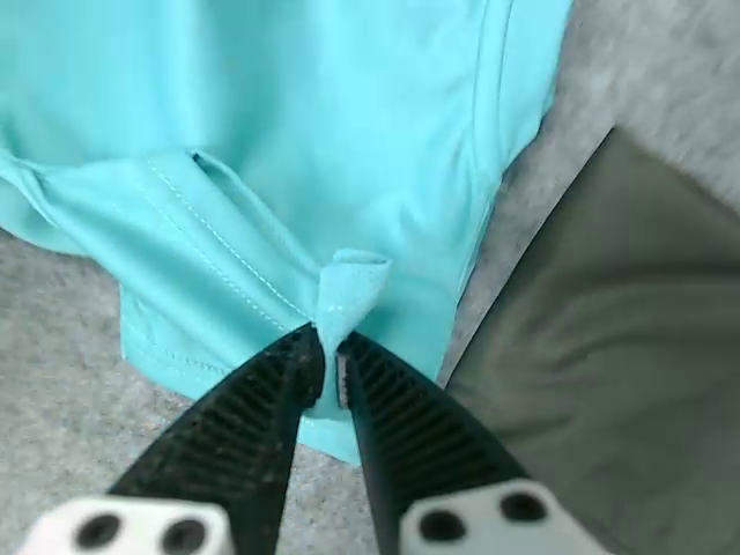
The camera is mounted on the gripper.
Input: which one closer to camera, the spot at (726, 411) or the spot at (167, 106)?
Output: the spot at (167, 106)
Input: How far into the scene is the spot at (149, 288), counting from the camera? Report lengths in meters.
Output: 0.180 meters
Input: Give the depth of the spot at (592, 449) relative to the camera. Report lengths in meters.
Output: 0.214 meters
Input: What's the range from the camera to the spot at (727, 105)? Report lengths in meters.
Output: 0.208 meters
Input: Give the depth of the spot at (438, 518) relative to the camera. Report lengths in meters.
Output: 0.076 meters
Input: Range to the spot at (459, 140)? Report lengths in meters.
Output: 0.200 meters
